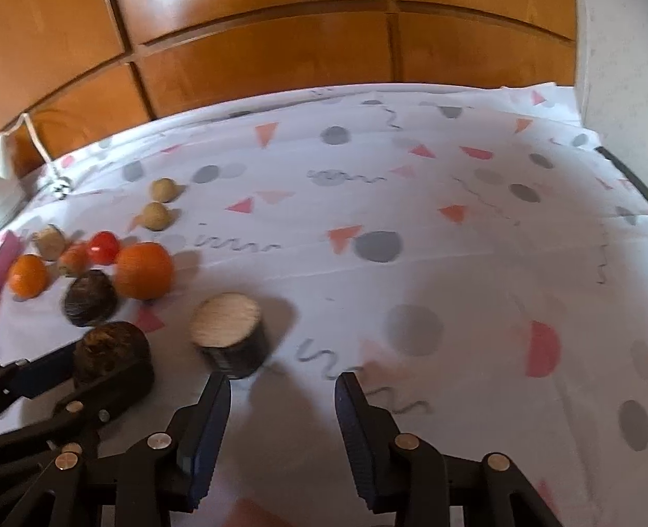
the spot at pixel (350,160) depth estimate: 30 cm
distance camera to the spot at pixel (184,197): 28 cm
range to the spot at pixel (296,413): 13 cm
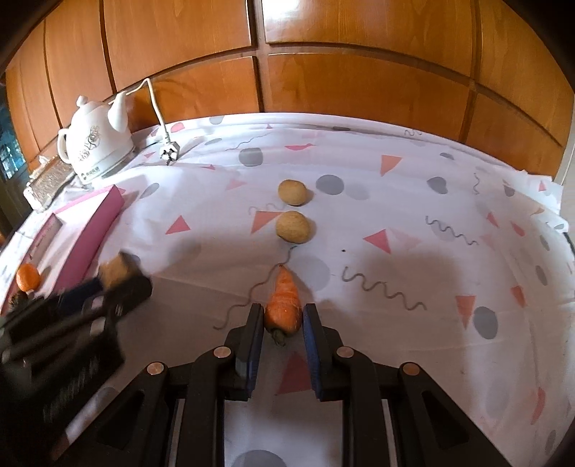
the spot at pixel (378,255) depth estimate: 17 cm
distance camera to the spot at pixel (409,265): 16 cm
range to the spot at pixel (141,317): 13 cm
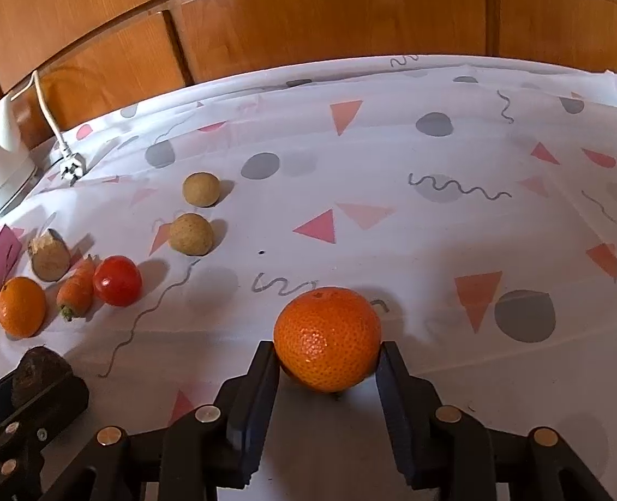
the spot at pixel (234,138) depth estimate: 26 cm
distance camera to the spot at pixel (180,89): 39 cm
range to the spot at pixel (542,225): 16 cm
